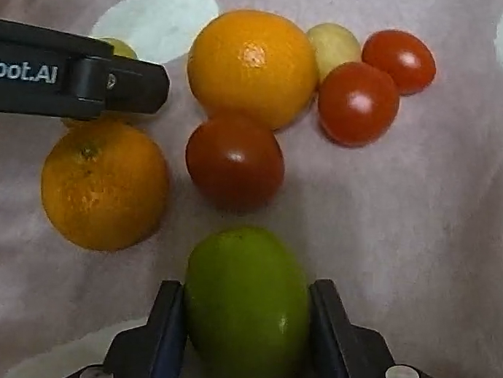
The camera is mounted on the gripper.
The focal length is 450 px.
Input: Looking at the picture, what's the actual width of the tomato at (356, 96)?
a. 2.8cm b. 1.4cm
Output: a
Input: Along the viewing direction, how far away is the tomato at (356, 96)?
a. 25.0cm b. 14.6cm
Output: b
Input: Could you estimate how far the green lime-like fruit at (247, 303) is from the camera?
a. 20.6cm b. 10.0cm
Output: b
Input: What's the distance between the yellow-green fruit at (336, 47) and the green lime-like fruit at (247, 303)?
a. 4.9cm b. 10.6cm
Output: b
